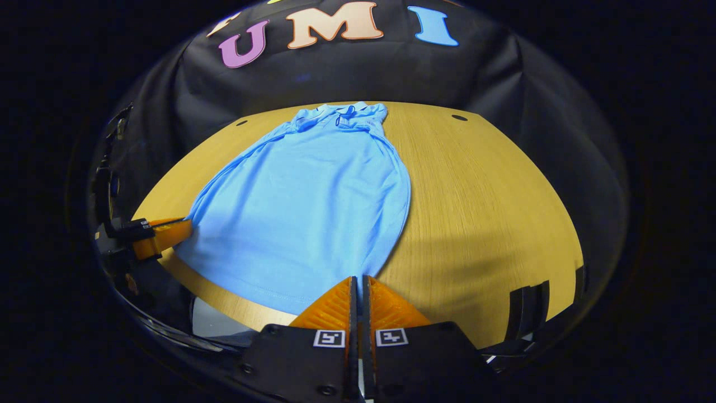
<question>Given the spot at x=411, y=273 and the spot at x=365, y=157, return the one farther from the camera.</question>
<answer>The spot at x=365, y=157</answer>
<question>Given the spot at x=283, y=134 and the spot at x=486, y=176, return the one farther from the camera.</question>
<answer>The spot at x=283, y=134</answer>
<question>Given the spot at x=344, y=205 and the spot at x=273, y=180, return the one farther from the camera.</question>
<answer>The spot at x=273, y=180</answer>
<question>what depth is the spot at x=291, y=192 at</question>
<answer>Roughly 23.5 centimeters</answer>
